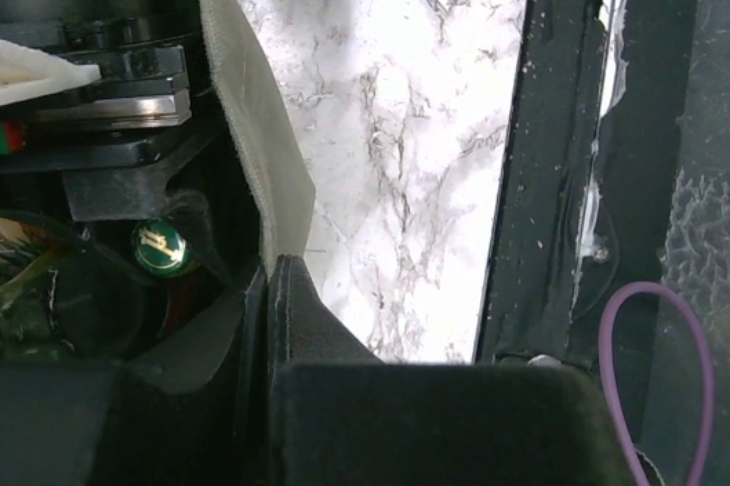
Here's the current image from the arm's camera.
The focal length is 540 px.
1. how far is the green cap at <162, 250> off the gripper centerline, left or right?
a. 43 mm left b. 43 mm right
a.
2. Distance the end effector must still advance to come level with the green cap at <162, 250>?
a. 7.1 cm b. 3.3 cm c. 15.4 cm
b.
